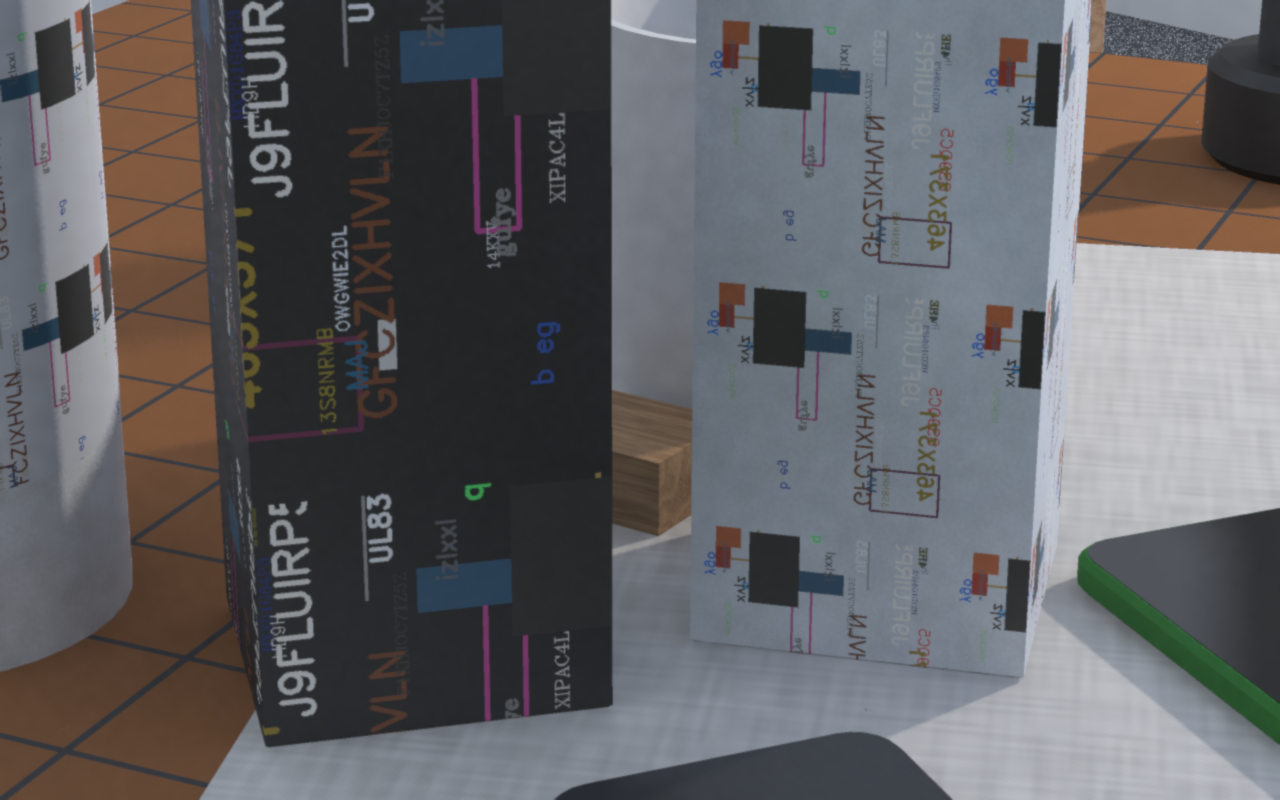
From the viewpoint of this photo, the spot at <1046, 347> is 542 mm away.
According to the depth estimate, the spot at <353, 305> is 507 mm from the camera.
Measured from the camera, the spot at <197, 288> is 789 mm away.
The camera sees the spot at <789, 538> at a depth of 564 mm.
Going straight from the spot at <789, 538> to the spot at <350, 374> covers 105 mm.
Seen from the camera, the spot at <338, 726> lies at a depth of 538 mm.
